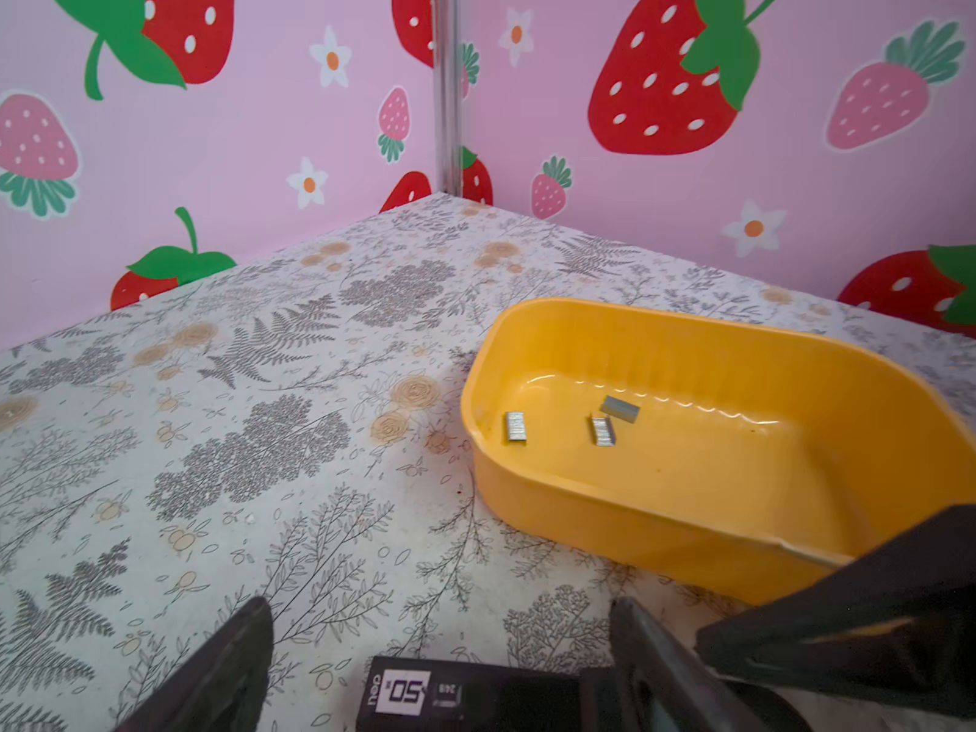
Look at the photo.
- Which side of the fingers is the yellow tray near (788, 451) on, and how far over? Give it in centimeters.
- Roughly 23.4 cm right.
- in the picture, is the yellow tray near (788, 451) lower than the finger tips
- No.
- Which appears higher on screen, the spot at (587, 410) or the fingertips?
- The spot at (587, 410) is higher in the 2D image.
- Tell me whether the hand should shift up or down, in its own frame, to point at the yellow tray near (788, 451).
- You'd move down.
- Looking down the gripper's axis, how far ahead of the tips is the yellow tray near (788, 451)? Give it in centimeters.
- Around 16.2 cm to go.
